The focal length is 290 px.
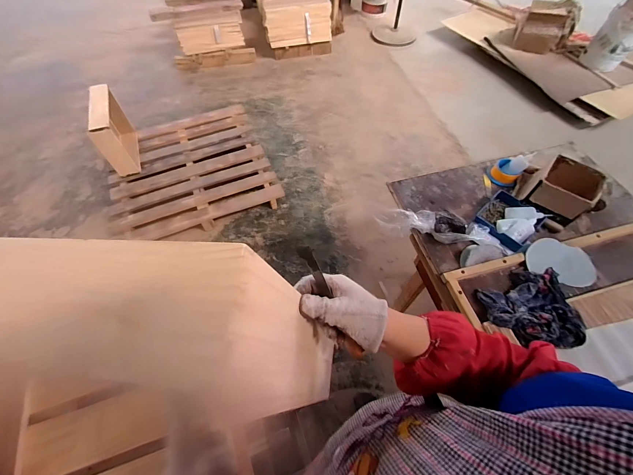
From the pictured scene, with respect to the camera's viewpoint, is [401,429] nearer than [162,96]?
Yes

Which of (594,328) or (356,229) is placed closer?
(594,328)

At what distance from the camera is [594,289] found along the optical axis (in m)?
0.712

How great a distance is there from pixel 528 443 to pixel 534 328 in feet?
1.703

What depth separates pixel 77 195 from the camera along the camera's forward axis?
6.227 ft

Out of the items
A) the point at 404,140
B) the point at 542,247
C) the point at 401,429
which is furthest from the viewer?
the point at 404,140

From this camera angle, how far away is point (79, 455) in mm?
523

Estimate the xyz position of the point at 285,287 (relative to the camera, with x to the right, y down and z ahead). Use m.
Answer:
(-0.031, 0.049, 0.286)

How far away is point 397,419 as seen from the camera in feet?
1.112

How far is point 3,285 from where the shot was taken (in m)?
0.259

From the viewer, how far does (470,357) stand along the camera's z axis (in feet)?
1.073

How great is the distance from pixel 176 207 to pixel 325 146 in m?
1.079

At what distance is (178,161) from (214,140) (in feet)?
0.889

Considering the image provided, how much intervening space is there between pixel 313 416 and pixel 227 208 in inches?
46.95

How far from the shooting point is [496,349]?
0.352m

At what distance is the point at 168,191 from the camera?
1777 mm

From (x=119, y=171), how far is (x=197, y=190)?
0.473 meters

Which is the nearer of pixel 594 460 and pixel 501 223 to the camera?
pixel 594 460

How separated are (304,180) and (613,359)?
5.290ft

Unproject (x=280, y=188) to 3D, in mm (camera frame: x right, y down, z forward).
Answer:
(-229, -310, 1825)

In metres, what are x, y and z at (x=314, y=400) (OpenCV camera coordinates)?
(-0.003, 0.216, 0.385)

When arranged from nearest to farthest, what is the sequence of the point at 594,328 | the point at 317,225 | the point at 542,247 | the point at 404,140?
1. the point at 594,328
2. the point at 542,247
3. the point at 317,225
4. the point at 404,140

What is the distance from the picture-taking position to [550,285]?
27.54 inches
